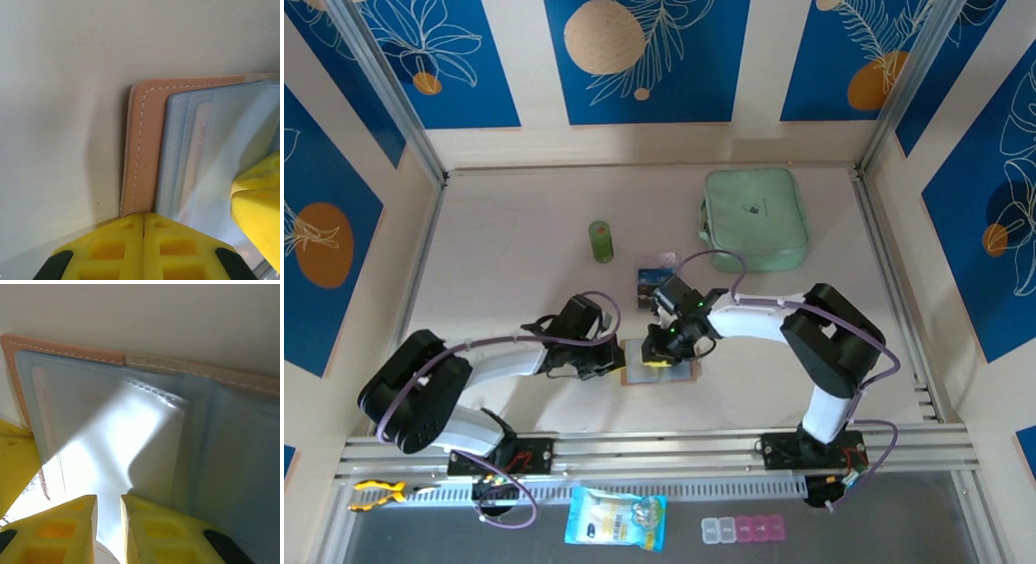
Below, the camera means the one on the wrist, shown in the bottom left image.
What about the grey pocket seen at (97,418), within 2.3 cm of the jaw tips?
no
